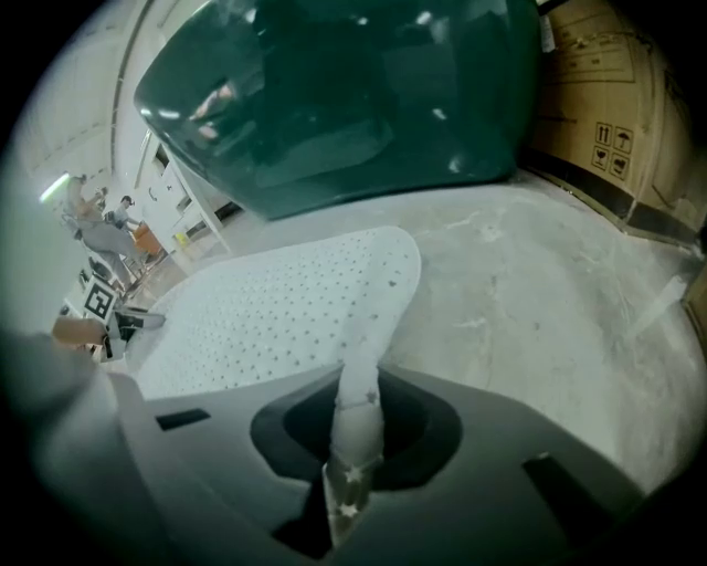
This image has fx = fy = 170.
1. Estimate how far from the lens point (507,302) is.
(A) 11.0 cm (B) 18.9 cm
(A) 11.0 cm
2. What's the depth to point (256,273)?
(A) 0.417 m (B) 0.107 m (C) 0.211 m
(C) 0.211 m
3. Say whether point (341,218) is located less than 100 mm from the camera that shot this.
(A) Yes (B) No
(B) No
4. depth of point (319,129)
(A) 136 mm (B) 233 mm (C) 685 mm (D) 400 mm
(B) 233 mm
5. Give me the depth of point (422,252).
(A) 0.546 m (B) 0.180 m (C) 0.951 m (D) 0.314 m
(B) 0.180 m
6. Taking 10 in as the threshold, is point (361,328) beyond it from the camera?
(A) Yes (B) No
(B) No
